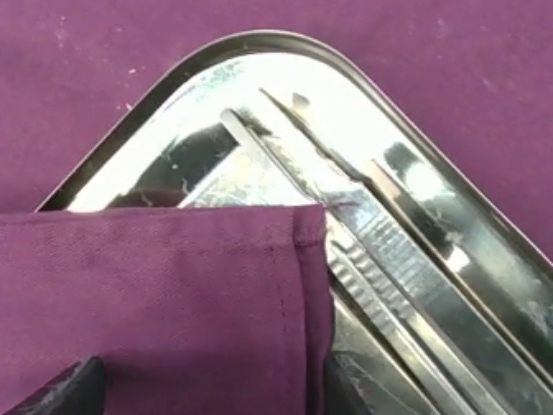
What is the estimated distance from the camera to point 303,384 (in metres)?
0.142

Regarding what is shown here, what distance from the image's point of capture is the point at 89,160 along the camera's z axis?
0.164 metres

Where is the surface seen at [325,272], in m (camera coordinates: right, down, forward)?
(0.011, 0.015, 0.148)

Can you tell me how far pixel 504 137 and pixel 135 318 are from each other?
93 mm

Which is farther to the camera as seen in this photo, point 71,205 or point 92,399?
point 71,205

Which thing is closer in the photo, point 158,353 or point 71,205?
point 158,353

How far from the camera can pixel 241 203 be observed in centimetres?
15.5

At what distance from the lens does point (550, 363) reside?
0.138 meters

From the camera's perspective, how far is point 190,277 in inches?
5.65

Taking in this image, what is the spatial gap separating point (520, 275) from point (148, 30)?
0.109m

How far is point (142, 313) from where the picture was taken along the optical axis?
0.145 meters

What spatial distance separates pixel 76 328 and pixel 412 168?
8.6 centimetres

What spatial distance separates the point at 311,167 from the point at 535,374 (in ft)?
0.222

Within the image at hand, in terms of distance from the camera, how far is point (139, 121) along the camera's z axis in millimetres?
162

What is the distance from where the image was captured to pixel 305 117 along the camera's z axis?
153 millimetres

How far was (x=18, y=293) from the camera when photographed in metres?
0.150

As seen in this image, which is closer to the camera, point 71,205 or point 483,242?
point 483,242

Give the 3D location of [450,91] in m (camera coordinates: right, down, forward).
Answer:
(0.039, -0.026, 0.150)

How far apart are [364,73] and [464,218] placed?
0.132ft

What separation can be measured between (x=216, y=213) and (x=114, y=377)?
46 millimetres

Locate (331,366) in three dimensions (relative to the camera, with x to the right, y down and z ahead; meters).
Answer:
(0.012, 0.034, 0.136)
